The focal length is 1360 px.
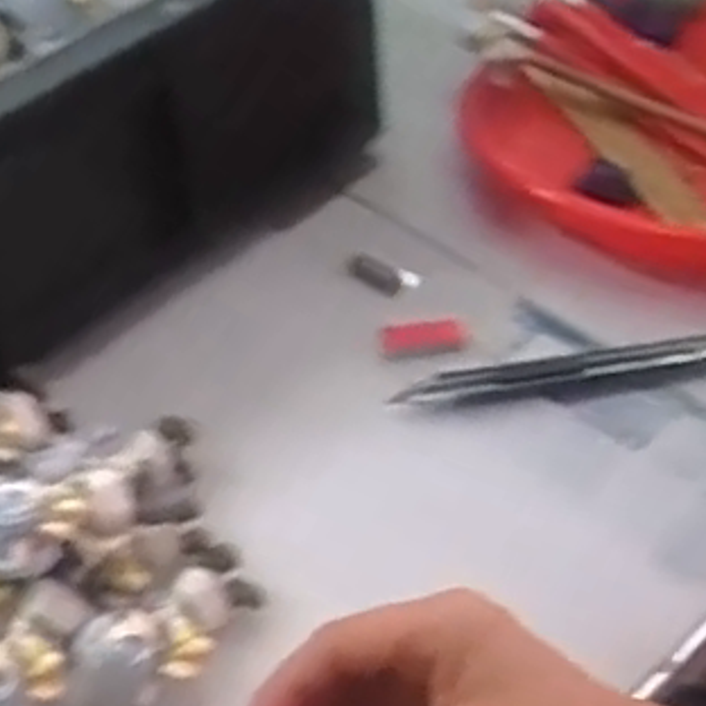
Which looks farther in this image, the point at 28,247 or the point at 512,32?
the point at 512,32

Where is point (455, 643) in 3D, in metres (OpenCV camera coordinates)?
(0.030, 0.085, 0.392)

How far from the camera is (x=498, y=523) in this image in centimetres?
50.2

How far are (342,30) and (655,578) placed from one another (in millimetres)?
252

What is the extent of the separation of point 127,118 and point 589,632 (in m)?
0.254

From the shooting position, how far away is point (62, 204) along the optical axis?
51.8 cm

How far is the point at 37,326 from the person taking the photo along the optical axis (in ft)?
1.761

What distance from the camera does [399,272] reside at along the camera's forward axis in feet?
1.955

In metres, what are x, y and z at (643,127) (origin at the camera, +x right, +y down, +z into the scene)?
(0.137, -0.106, 0.645)

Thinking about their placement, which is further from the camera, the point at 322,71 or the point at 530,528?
the point at 322,71

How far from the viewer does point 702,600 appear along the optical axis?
1.533 ft

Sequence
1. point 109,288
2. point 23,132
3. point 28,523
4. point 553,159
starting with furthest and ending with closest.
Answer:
1. point 553,159
2. point 109,288
3. point 23,132
4. point 28,523

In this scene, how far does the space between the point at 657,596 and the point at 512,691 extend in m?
0.108

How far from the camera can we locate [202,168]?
0.562 meters

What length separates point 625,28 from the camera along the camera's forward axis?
705 mm

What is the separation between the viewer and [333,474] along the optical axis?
20.43 inches

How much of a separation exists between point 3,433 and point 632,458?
9.18 inches

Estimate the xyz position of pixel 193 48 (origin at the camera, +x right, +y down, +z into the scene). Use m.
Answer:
(-0.059, -0.112, 0.512)

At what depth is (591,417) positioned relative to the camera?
532 mm

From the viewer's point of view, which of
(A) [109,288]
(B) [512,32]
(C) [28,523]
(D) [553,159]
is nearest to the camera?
(C) [28,523]

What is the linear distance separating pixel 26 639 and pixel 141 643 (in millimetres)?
36

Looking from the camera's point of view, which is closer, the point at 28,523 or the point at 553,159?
the point at 28,523

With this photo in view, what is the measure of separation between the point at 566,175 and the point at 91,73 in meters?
0.215
